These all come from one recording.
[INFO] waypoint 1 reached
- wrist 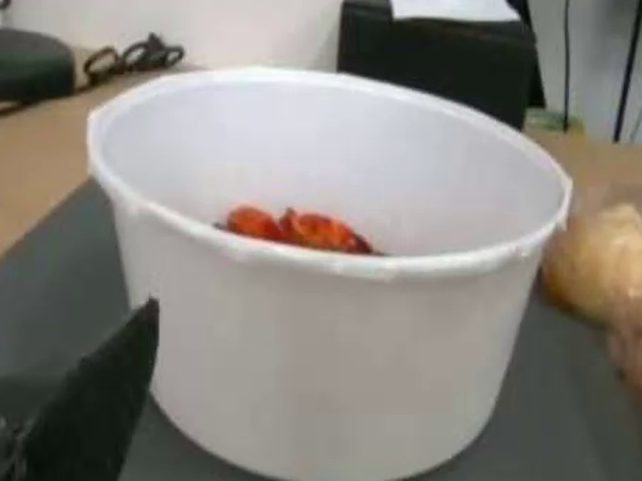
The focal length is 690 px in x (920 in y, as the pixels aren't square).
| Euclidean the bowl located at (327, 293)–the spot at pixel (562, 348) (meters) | 0.211 |
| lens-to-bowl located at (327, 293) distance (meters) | 0.233 |
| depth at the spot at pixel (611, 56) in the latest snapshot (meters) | 2.771 |
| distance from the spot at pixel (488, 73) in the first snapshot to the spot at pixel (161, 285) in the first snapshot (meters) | 0.477 |
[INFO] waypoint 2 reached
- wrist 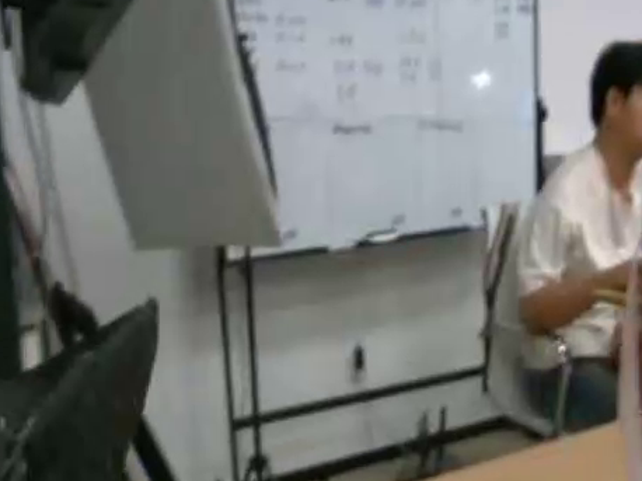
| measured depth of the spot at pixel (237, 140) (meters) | 1.622 |
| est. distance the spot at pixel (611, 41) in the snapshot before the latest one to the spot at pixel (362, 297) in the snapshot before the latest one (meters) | 2.857 |
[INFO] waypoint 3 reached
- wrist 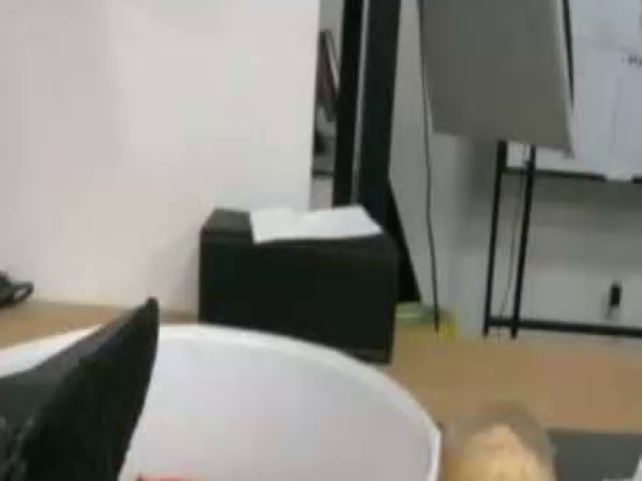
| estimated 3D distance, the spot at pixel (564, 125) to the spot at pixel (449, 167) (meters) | 1.186 |
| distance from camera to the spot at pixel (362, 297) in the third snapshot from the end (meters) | 0.234 |
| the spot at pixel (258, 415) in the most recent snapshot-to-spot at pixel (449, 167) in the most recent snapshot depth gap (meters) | 2.542 |
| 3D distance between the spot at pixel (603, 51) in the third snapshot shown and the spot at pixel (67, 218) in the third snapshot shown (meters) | 2.496 |
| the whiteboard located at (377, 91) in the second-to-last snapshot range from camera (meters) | 2.984 |
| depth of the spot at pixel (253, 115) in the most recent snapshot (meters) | 0.825 |
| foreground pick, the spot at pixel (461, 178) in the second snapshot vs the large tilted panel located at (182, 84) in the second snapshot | large tilted panel located at (182, 84) in the second snapshot |
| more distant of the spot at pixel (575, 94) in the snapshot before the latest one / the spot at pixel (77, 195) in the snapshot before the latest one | spot at pixel (575, 94) in the snapshot before the latest one |
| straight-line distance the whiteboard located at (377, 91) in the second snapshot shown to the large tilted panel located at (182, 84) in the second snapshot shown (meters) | 1.493 |
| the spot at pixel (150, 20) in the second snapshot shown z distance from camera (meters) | 1.584 |
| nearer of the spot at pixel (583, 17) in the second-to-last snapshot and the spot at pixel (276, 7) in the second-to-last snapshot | spot at pixel (276, 7) in the second-to-last snapshot |
